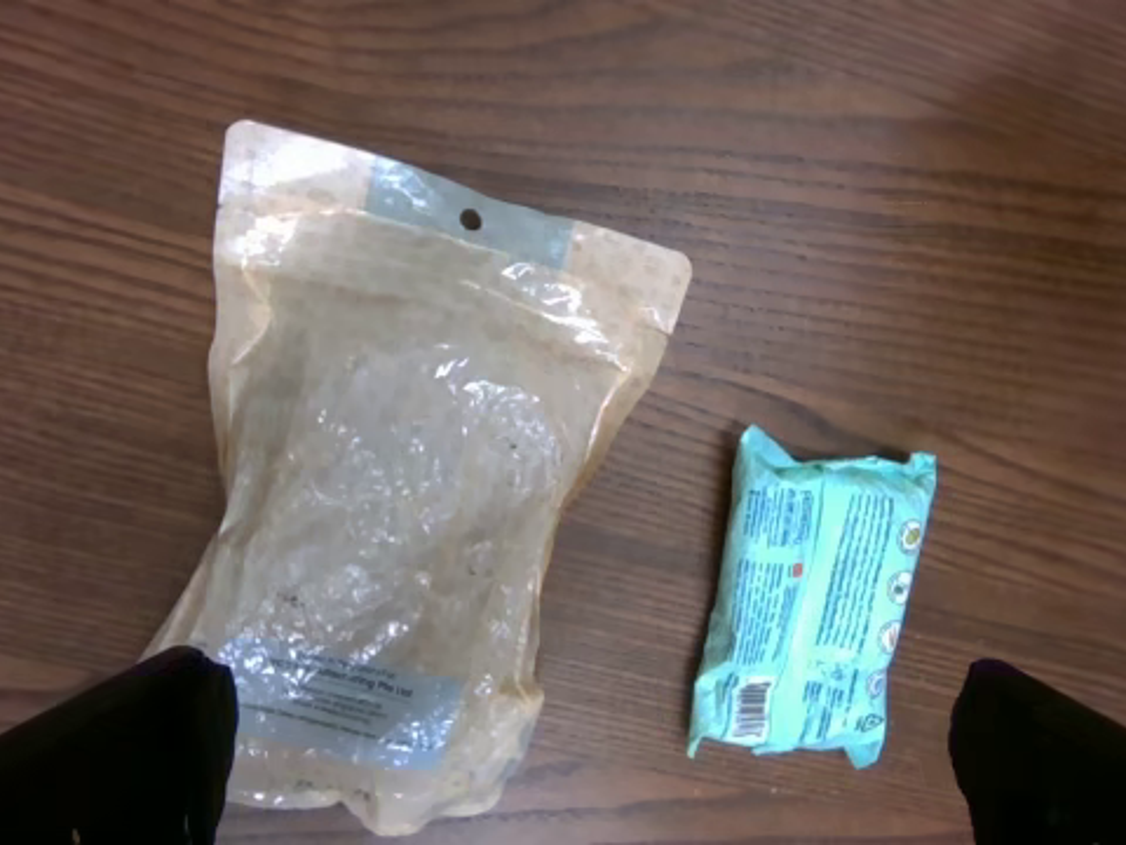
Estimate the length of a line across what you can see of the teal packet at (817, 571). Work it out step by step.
Actual size ≈ 11.7 cm
Edge pixels: (784, 752), (838, 459)
Size in pixels = √((838 − 784)² + (752 − 459)²) = 298 px
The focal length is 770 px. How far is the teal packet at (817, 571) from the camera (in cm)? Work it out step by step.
Depth = focal length × actual size / size in pixels = 770 × 11.7 / 298 = 30.2 cm
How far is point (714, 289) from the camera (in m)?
0.291
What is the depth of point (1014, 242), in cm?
30.6
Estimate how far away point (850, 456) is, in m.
0.304
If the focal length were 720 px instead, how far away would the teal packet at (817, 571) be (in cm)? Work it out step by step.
Depth = focal length × actual size / size in pixels = 720 × 11.7 / 298 = 28.3 cm
